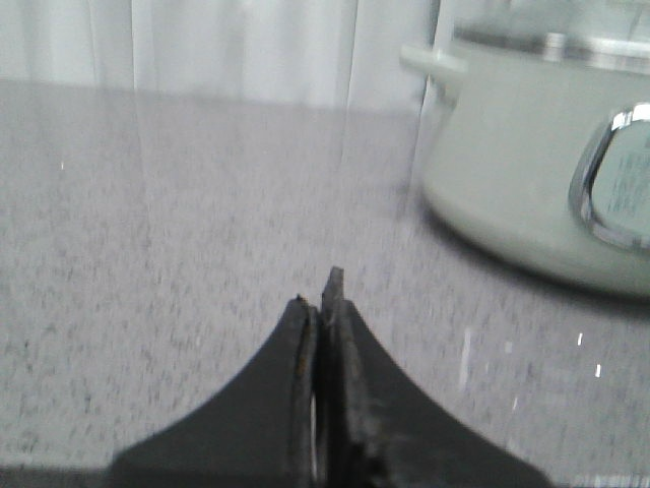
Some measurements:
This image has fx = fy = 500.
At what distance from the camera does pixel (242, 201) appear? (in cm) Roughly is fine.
approximately 40cm
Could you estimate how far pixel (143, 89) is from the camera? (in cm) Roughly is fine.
approximately 75cm
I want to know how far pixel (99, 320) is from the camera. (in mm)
approximately 249mm
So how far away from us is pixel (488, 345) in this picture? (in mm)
approximately 257mm
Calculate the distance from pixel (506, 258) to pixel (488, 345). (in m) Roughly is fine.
approximately 0.09m
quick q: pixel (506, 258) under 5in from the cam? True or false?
false
